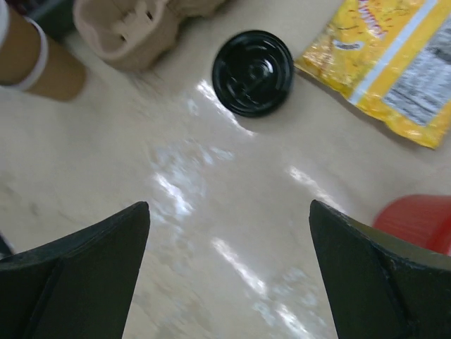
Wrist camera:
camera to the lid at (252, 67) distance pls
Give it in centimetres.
31.3 centimetres

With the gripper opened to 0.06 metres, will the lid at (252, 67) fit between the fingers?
no

